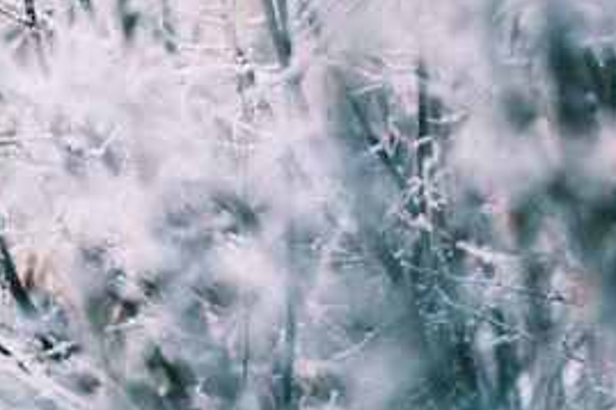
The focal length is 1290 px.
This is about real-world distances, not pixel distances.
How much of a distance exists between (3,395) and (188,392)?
45 cm

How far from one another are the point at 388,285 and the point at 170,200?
46cm

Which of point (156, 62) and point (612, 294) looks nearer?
point (612, 294)

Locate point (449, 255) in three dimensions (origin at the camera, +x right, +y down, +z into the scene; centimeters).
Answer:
(30, 10, 276)

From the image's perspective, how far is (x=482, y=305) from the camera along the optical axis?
8.67ft

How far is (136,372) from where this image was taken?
2.82 m

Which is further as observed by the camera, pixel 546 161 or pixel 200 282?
pixel 200 282

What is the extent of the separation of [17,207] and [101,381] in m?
0.51

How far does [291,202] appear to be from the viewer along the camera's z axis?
254cm

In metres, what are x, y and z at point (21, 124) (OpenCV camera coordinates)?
(-0.56, -0.16, 2.50)

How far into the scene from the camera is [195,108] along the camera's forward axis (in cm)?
268

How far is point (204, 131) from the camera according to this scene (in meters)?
2.61

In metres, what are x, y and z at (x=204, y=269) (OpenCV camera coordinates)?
(-0.21, 0.13, 2.67)

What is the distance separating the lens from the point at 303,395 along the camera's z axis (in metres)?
2.71

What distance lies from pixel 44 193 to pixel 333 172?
656 mm

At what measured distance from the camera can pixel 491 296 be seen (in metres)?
2.68

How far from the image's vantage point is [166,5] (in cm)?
268

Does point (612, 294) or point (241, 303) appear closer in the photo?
point (612, 294)

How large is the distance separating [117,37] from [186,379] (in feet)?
2.84

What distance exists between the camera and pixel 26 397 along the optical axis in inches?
104

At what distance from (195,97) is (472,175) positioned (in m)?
0.58
